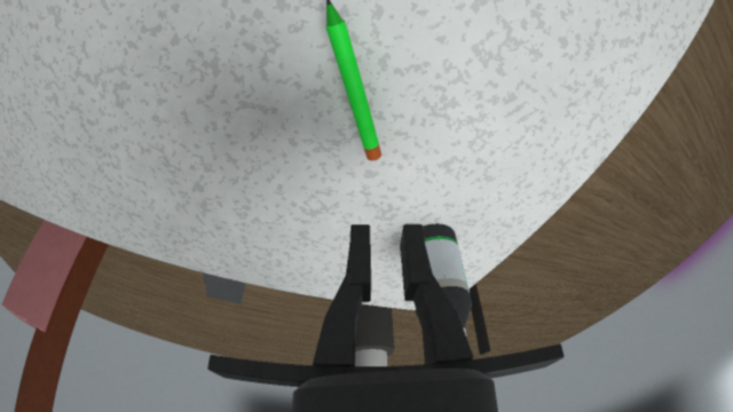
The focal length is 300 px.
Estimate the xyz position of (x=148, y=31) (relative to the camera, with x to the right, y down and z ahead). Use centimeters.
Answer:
(-13.7, -10.9, 13.3)

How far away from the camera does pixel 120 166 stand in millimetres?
209

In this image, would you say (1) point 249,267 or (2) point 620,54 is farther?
(1) point 249,267

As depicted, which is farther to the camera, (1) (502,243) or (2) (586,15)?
(1) (502,243)

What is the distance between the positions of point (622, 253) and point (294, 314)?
282.9 cm

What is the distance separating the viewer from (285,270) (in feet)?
1.079

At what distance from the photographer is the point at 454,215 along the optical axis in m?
0.265

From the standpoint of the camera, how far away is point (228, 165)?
21.7 centimetres

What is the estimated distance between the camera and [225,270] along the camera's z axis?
0.332 m

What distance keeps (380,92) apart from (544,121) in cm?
12.3

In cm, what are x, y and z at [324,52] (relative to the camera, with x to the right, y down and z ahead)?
(-2.4, -8.9, 15.8)

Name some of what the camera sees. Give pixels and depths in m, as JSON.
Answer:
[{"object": "pen", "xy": [352, 81], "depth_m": 0.162}]

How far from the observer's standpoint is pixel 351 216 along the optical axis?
0.263 m

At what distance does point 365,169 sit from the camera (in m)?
0.225

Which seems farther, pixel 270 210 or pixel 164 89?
pixel 270 210

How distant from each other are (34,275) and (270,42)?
6.314ft

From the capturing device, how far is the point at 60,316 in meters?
0.931

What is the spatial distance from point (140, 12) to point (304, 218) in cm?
21.0
